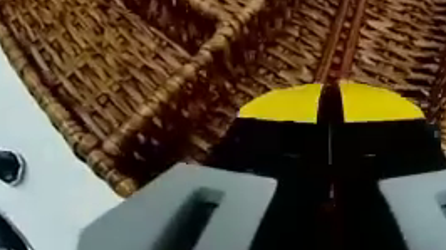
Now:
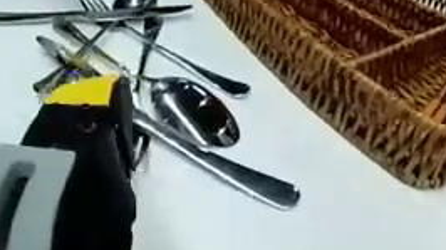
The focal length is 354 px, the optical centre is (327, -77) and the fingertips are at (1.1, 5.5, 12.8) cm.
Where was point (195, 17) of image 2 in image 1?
out of view
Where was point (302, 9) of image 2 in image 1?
out of view
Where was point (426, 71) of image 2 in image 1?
[284, 43]
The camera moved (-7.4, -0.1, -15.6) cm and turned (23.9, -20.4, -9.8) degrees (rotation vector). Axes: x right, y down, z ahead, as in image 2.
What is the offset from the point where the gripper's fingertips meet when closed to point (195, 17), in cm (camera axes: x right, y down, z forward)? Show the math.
In image 1: out of view, so can't triangulate
Depth by eye ~ 34.2 cm
Right of the camera ~ -13.8 cm
Down from the camera ~ 9.9 cm
Offset = (right, down, depth) - fingertips = (-13.8, 9.9, 34.2) - (1.1, 5.5, 12.8) = (-14.9, 4.4, 21.4) cm
Between the fingers? no
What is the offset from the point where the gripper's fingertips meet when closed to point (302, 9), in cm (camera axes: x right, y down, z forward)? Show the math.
In image 1: out of view, so can't triangulate
Depth by eye ~ 37.9 cm
Right of the camera ~ -2.7 cm
Down from the camera ~ 9.4 cm
Offset = (right, down, depth) - fingertips = (-2.7, 9.4, 37.9) - (1.1, 5.5, 12.8) = (-3.8, 3.9, 25.1) cm
Between the fingers? no
